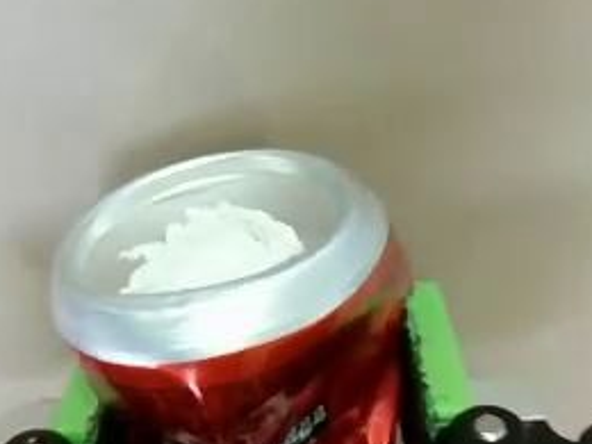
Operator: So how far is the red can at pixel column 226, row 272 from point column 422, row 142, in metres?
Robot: 0.041 metres
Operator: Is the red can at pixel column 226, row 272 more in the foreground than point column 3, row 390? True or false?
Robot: True.
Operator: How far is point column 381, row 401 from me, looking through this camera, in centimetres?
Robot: The depth is 12.3 centimetres.
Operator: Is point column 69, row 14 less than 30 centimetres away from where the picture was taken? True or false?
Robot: True.
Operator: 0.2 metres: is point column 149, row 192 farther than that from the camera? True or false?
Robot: False.
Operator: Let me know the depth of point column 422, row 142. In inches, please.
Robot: 5.3 inches or so.
